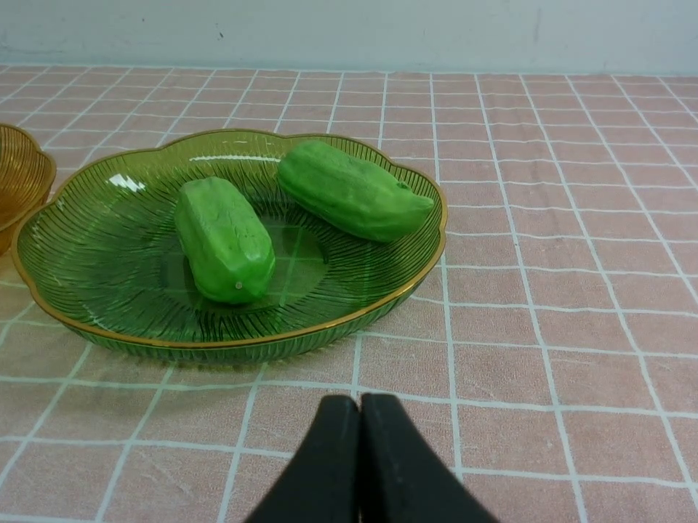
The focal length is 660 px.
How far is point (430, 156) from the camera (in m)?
0.550
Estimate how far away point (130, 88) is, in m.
0.679
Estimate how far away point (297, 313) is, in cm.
37.8
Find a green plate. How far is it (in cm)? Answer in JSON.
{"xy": [99, 258], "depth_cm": 40.8}
